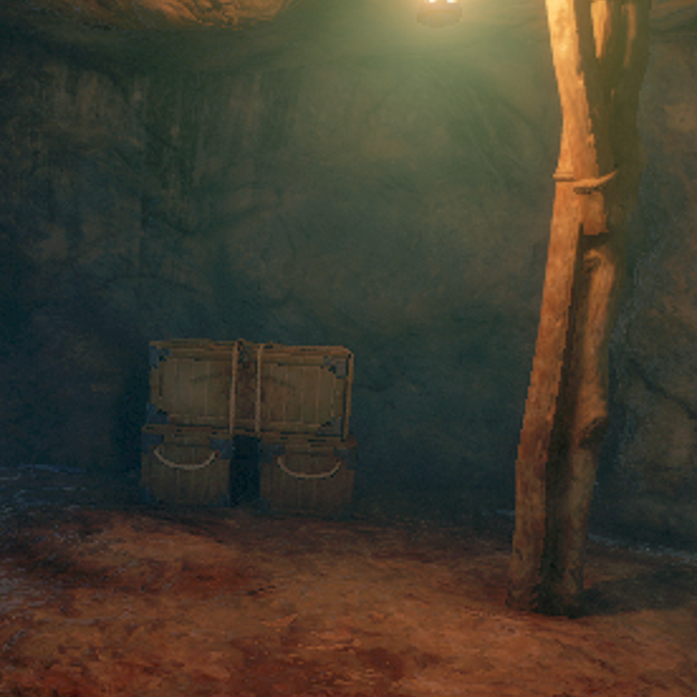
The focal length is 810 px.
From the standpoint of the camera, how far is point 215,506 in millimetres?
8195

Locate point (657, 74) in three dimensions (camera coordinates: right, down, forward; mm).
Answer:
(3001, -2616, 9080)

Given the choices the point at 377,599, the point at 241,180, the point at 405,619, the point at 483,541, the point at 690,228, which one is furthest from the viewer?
the point at 241,180

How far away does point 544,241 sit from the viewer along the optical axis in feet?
36.0

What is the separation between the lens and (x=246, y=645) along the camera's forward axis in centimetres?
435

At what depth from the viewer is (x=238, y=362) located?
8.23m

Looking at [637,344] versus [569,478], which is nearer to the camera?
[569,478]

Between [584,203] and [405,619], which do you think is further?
[584,203]

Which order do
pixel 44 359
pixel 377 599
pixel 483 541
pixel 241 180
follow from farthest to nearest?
pixel 241 180
pixel 44 359
pixel 483 541
pixel 377 599

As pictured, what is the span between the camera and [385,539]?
7.50m

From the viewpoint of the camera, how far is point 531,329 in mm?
11395

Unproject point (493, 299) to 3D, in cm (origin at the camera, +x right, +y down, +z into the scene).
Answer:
(186, -56, 1132)

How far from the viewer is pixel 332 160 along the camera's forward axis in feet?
38.2

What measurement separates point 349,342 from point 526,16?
5068mm

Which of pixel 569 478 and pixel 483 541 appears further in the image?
pixel 483 541

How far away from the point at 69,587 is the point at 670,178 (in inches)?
297

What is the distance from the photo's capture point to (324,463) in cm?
822

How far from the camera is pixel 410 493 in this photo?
10.3 m

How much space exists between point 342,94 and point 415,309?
114 inches

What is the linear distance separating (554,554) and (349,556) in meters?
1.82

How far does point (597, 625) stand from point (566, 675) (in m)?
1.12

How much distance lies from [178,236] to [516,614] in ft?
26.9

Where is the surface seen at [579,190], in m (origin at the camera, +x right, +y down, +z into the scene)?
(1.38, -0.91, 5.43)
